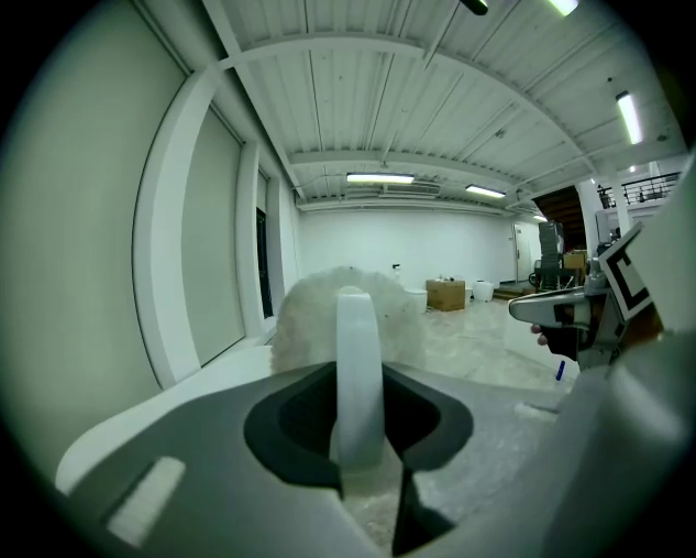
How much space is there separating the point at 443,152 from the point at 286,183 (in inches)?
99.94

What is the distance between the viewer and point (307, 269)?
3467 mm

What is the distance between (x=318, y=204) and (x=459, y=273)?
142.70 inches

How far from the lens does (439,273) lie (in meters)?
3.646

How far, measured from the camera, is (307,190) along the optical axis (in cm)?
308.2

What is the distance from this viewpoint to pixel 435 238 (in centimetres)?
358.8

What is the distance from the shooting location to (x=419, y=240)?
357.7 cm

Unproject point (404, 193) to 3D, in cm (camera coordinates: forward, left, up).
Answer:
(289.3, -107.1, 164.5)

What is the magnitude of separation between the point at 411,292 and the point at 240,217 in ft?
10.069

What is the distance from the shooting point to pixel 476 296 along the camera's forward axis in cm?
355.8

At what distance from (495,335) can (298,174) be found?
386.1cm

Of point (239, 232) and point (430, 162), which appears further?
point (430, 162)

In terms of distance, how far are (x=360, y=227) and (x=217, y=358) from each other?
329.0cm

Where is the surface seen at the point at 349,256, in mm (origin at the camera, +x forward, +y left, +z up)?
(3527, -23, 471)

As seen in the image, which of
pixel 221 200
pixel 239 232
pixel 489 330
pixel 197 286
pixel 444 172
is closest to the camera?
pixel 197 286

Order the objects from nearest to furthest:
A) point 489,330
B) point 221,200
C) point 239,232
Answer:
point 221,200, point 239,232, point 489,330

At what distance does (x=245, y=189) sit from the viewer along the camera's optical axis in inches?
53.43

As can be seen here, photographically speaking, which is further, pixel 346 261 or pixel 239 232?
pixel 346 261

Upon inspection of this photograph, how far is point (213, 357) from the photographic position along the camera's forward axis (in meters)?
0.958

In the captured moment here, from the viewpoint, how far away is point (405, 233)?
3.557 meters

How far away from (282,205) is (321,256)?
145.0cm

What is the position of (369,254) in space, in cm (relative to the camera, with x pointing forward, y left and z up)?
(355.1, -47.4, 52.4)
